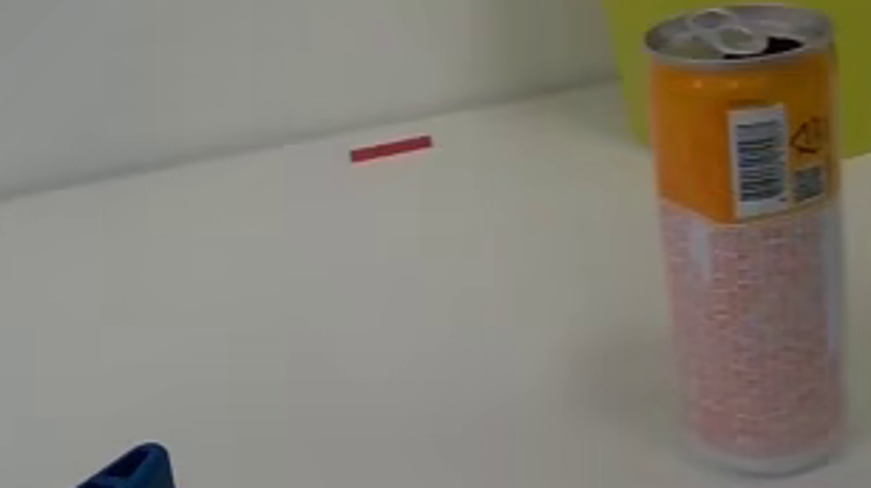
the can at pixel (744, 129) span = 13.8 cm
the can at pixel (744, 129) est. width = 4.9 cm
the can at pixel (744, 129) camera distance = 28.9 cm
